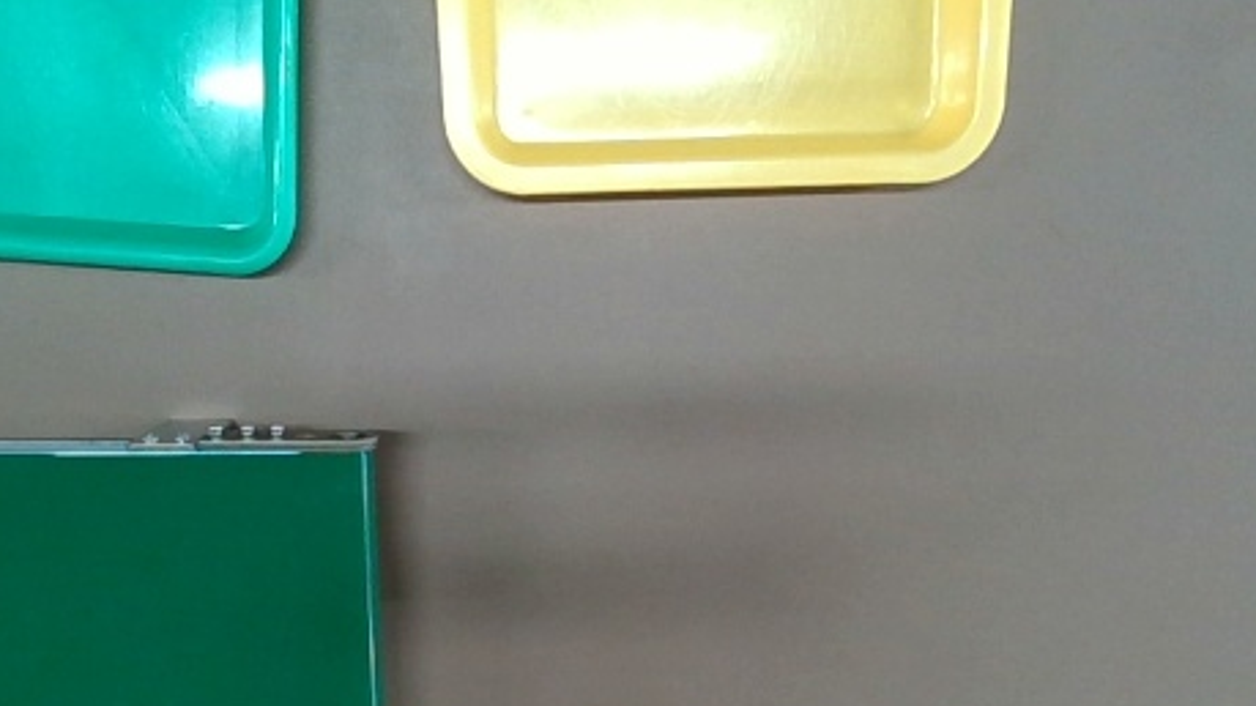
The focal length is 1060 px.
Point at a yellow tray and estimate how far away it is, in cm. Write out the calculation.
Position in the image: (693, 6)
Opposite edges: (439, 8), (1008, 8)
Apparent size = 1008 - 439 = 569 px
Physical size ~ 26.6 cm
Distance = focal length * physical size / apparent size = 1060 * 26.6 / 569 = 49.6 cm
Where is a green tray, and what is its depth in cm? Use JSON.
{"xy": [23, 25], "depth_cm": 50.9}
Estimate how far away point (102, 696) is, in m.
0.519
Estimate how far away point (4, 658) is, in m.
0.514
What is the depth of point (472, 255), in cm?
53.7
